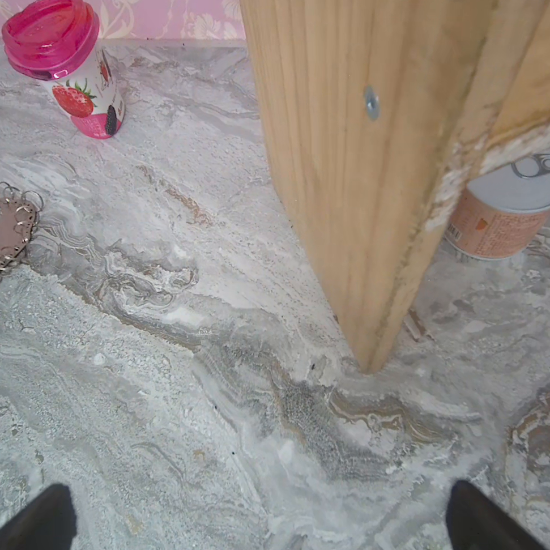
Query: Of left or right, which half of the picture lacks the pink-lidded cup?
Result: Right.
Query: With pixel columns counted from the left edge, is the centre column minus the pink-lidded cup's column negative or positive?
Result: Positive.
